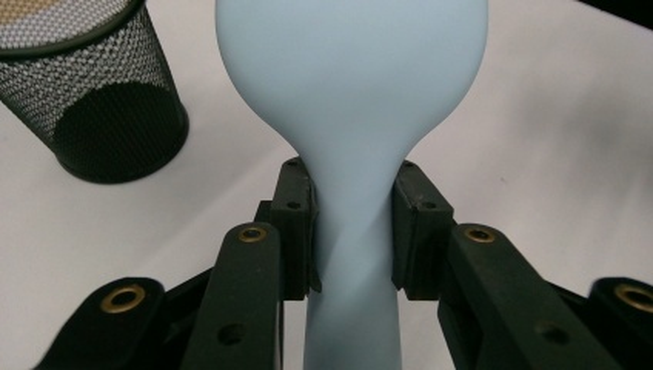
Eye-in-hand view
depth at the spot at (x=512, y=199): 0.229 m.
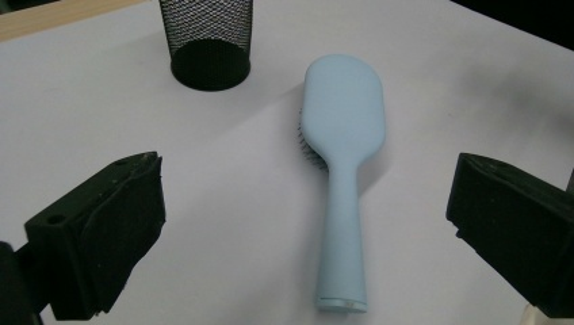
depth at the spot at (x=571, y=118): 0.340 m.
